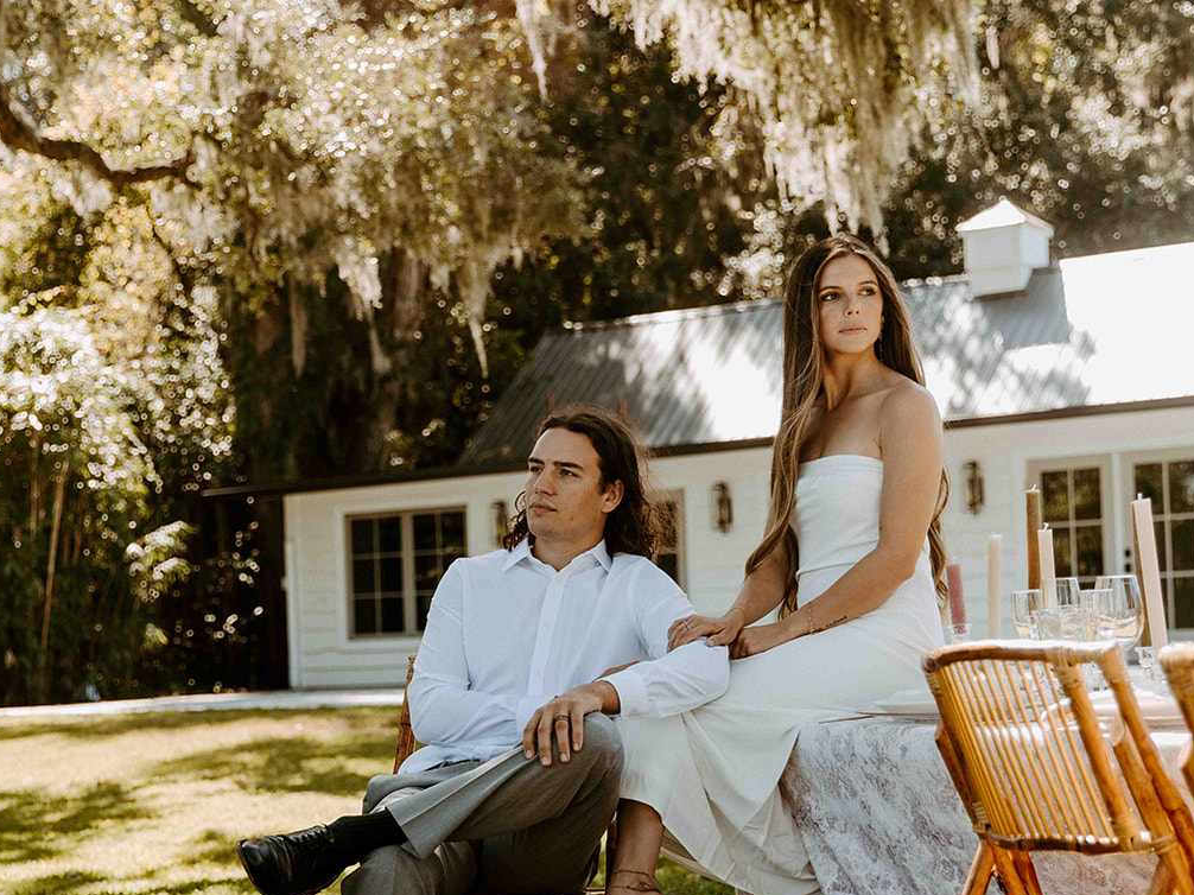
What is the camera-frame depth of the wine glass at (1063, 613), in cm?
304.9
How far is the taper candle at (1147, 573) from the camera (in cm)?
314.5
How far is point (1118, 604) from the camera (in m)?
3.051
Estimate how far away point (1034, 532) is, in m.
3.537
